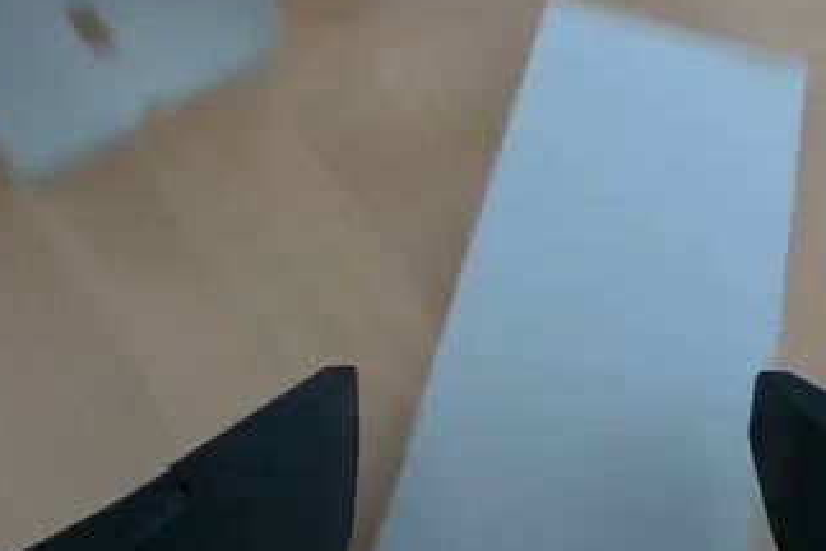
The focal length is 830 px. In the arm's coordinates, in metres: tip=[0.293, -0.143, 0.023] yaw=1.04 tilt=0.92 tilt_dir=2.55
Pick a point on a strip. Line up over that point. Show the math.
Strip: pixel (602, 315)
Where the gripper would land: (510, 475)
Error right in the picture ≈ 0.017 m
Error up in the picture ≈ 0.030 m
Picture right, in the arm's axes = (cos(yaw), sin(yaw)) = (cos(1.04), sin(1.04)) = (0.506, 0.862)
Picture up, in the arm's axes = (-sin(yaw), cos(yaw)) = (-0.862, 0.506)
Move = error right × picture right + error up × picture up = 0.017 × (0.506, 0.862) + 0.030 × (-0.862, 0.506) = (-0.017, 0.030) m
New position = tip + move = (0.293, -0.143) + (-0.017, 0.030) = (0.276, -0.113) m
Length of the move = √((-0.017)² + 0.030²) = 0.034 m
Already lined up (within 0.02 m)? 0.034 ≥ 0.02, so no
